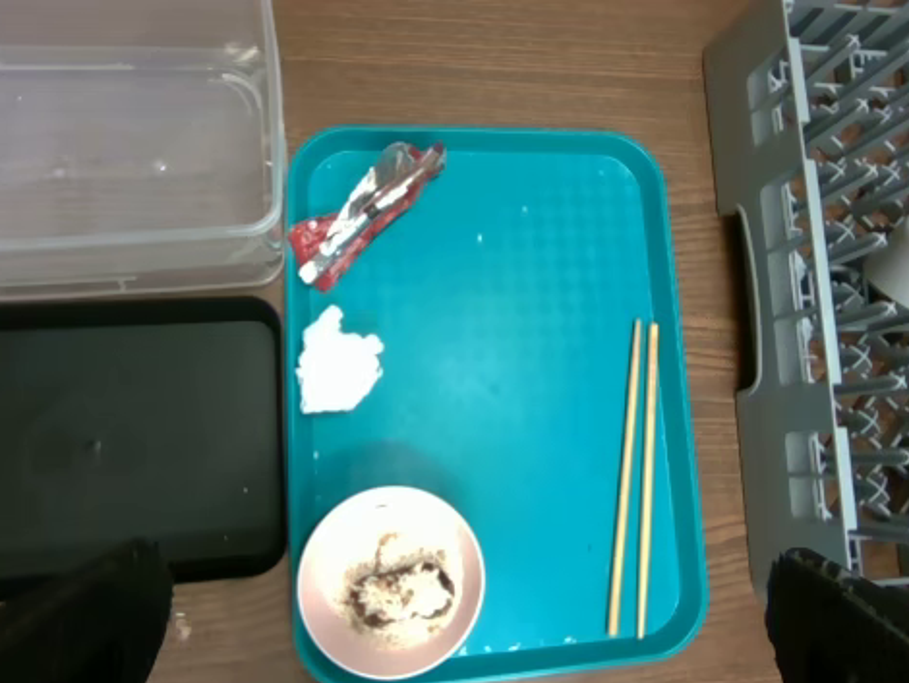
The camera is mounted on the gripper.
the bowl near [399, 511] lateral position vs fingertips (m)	0.050 to the left
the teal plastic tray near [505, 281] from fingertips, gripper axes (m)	0.027 to the right / 0.098 down / 0.401 forward
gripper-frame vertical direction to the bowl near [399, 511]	down
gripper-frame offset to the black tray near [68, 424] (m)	0.279 to the left / 0.164 down / 0.293 forward
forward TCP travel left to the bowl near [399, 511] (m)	0.268
